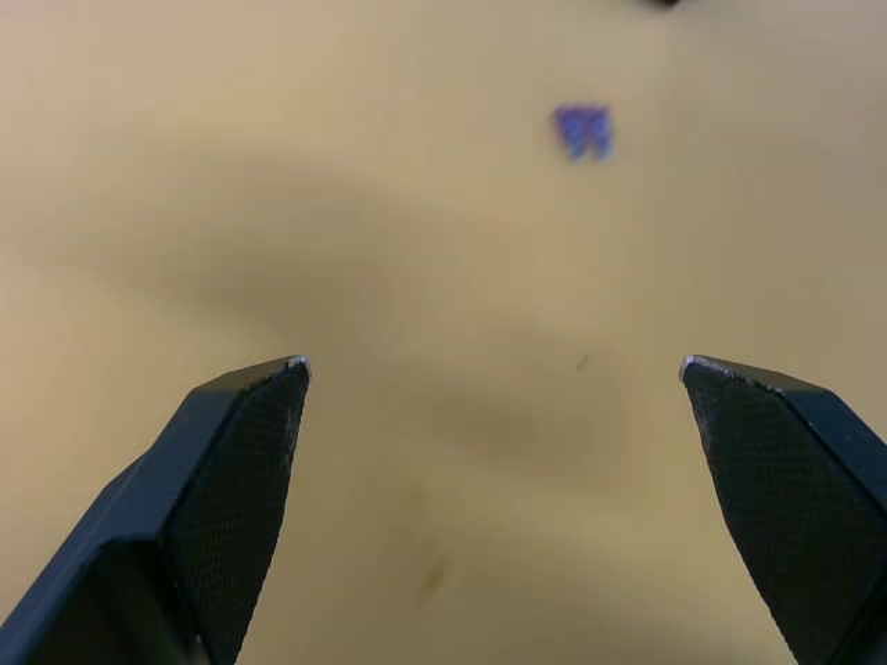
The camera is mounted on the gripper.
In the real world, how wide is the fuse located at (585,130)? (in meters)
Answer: 0.020 m
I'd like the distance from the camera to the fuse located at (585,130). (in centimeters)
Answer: 18.6 cm
